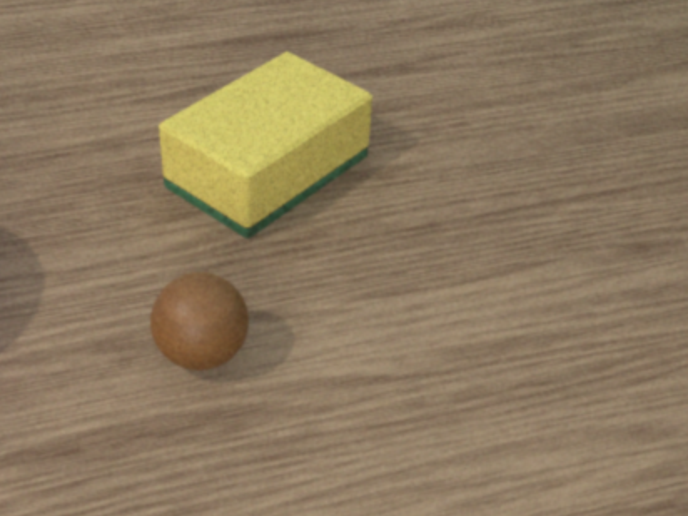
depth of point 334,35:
63.5cm
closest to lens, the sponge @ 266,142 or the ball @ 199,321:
The ball
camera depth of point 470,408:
42.8cm
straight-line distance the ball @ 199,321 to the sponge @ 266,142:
11.2cm
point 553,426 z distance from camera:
42.3cm
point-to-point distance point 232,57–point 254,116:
12.2cm
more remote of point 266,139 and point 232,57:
Point 232,57
